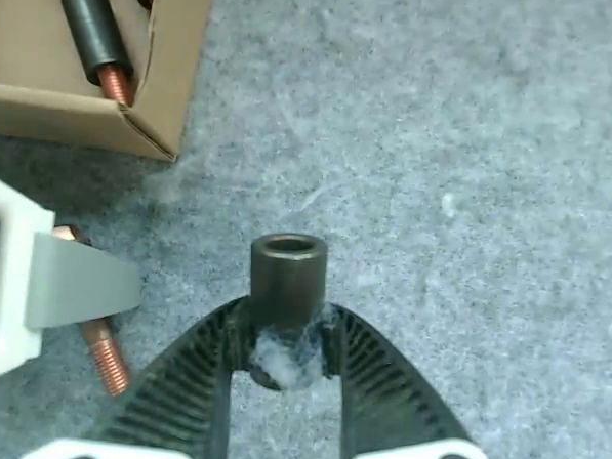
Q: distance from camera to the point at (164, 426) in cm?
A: 8.2 centimetres.
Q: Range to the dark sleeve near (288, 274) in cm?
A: 10.5 centimetres.
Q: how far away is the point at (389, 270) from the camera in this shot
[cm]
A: 18.1 centimetres.
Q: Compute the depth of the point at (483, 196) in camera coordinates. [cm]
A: 18.3 centimetres.
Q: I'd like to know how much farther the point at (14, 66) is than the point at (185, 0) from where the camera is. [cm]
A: 3.0 centimetres.
